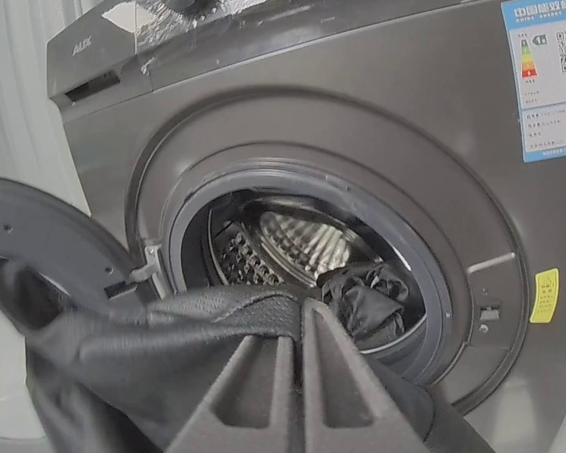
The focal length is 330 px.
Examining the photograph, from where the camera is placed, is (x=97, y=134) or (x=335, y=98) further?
(x=97, y=134)

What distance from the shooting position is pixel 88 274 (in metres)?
0.379

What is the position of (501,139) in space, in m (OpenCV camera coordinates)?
(0.153, -0.053, 0.195)

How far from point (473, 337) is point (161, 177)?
0.364 m

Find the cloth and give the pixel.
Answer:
[190, 352]

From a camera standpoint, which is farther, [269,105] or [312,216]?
[312,216]

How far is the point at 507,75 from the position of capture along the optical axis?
0.564ft

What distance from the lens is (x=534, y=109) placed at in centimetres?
17.5

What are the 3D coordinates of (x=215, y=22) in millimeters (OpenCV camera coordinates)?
(-58, -163, 227)

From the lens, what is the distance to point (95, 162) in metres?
0.394

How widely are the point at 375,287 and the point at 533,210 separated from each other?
32.9cm

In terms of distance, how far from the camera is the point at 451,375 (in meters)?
0.321

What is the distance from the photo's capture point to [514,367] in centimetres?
28.3

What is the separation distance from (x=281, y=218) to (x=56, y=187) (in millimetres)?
1471

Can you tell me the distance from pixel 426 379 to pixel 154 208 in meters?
0.365

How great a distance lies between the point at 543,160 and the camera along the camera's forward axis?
7.46 inches

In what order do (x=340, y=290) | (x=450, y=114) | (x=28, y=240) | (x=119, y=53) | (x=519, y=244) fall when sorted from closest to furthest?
(x=450, y=114)
(x=519, y=244)
(x=119, y=53)
(x=28, y=240)
(x=340, y=290)

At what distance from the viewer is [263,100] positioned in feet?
0.851
